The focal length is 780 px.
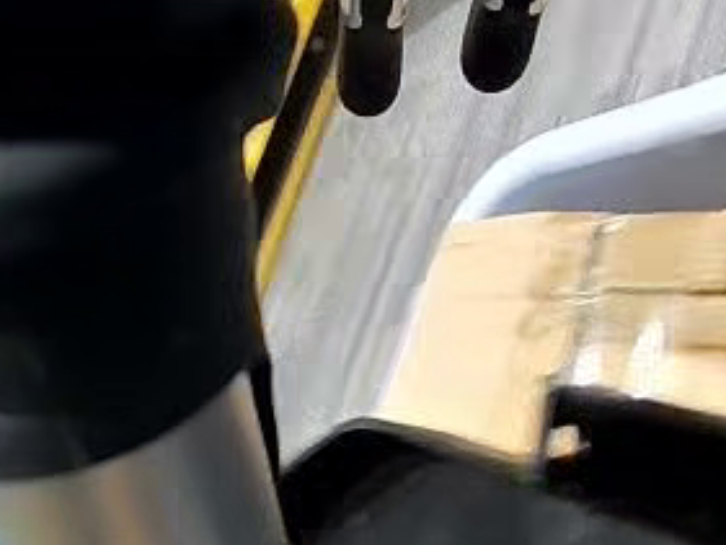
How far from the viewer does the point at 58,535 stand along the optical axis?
0.07 meters

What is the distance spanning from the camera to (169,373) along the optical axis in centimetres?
6.6

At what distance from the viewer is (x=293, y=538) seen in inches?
8.55

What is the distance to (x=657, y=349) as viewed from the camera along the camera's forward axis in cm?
17.5

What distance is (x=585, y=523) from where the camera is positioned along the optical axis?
0.517 ft

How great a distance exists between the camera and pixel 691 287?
6.87 inches

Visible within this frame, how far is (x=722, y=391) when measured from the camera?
16.0cm

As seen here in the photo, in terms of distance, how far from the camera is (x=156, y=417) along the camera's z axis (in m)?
0.07
